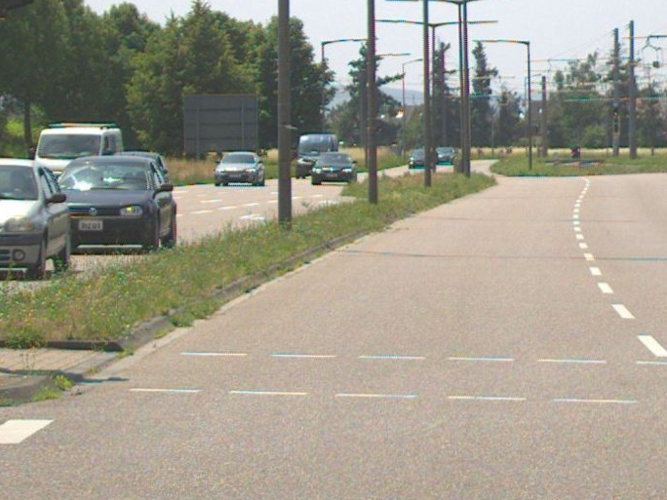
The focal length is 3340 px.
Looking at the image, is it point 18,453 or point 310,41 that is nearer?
point 18,453

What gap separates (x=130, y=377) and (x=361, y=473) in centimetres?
656

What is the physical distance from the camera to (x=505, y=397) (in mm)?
20349

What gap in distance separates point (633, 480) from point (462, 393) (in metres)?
5.55

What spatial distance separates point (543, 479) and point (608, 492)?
663 millimetres

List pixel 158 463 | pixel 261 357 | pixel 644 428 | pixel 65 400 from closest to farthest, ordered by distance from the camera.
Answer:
pixel 158 463 < pixel 644 428 < pixel 65 400 < pixel 261 357

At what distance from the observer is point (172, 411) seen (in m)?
19.2

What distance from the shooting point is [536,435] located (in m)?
17.7

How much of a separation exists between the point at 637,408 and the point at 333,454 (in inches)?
141

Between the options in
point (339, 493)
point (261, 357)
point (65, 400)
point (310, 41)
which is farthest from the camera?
point (310, 41)

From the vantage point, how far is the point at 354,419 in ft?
61.0

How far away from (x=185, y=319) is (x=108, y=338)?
3.01m

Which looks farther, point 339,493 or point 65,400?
point 65,400

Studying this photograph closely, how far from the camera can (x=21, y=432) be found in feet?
57.4

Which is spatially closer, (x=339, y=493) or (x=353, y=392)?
(x=339, y=493)

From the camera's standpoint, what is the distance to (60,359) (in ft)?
78.1

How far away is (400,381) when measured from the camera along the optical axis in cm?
2188

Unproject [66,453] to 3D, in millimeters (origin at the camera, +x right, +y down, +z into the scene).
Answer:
(-1300, 989, 16411)

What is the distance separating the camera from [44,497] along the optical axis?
47.7 ft

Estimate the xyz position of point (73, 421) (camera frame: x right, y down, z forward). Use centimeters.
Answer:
(-141, 93, 1835)

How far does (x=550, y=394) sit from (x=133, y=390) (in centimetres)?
260

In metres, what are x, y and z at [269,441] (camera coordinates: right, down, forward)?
(-0.33, 0.97, 17.14)

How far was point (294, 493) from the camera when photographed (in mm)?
14585
